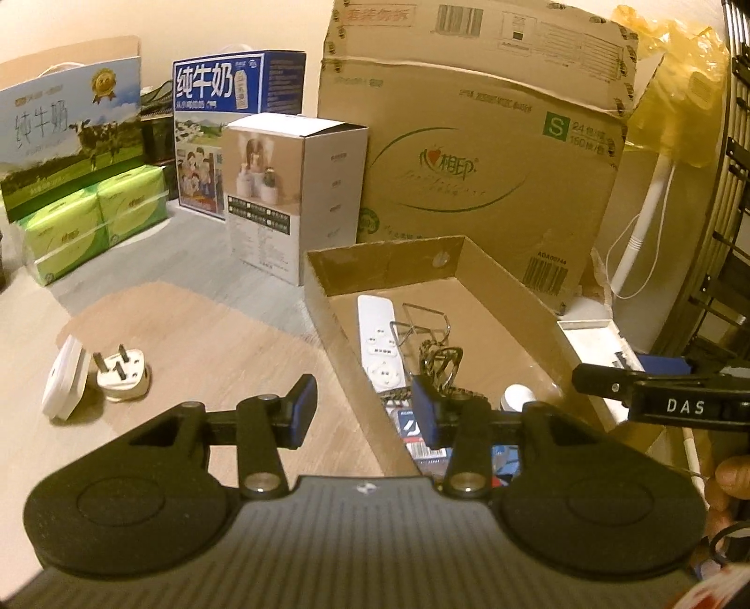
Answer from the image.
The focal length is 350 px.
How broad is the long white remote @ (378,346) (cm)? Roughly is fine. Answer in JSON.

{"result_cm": 3}

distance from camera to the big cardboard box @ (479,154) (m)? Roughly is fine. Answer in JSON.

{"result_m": 0.37}

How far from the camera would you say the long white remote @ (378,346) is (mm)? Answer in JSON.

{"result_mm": 321}

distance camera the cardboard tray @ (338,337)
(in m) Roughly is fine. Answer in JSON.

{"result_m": 0.28}

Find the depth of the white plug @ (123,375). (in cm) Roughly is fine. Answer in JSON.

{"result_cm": 24}

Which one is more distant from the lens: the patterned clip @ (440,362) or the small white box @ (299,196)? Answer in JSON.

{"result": "small white box"}

